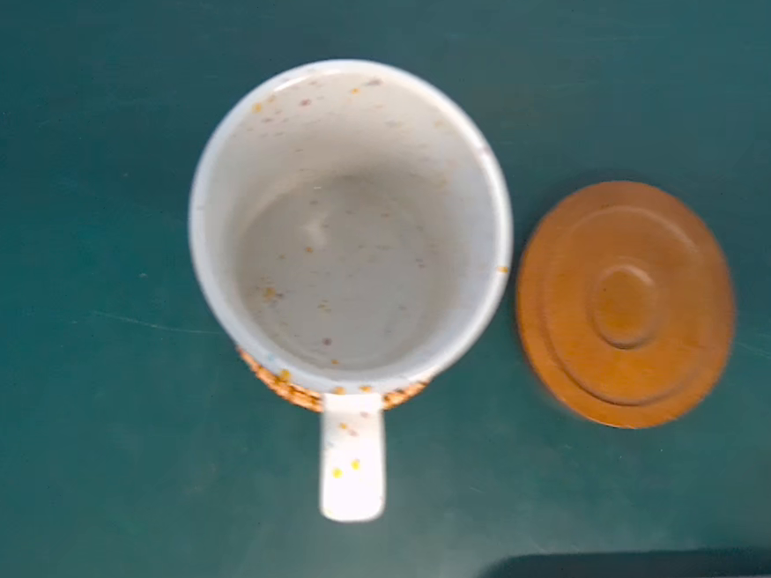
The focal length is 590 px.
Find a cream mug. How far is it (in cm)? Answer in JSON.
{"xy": [352, 229], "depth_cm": 25.5}
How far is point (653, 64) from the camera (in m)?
0.302
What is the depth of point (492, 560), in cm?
26.3
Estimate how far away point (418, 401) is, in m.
0.264
